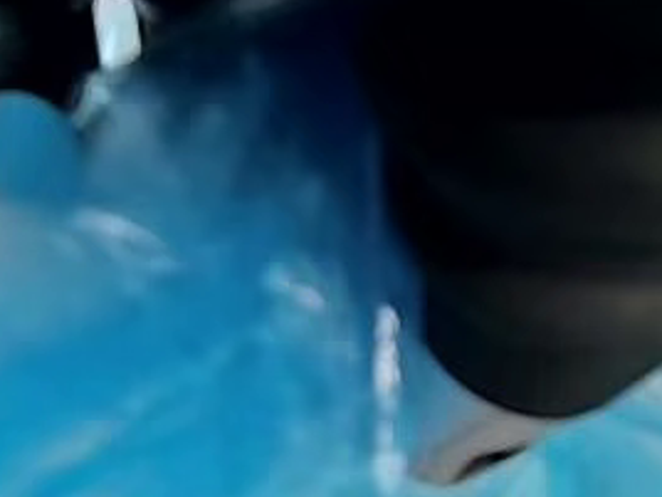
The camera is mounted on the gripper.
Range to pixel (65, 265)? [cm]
8.6 centimeters.

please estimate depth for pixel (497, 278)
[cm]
6.5 centimeters.

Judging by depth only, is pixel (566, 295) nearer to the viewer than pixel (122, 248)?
Yes.

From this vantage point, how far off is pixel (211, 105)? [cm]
7.9 centimeters.

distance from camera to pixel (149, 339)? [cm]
8.4 centimeters.

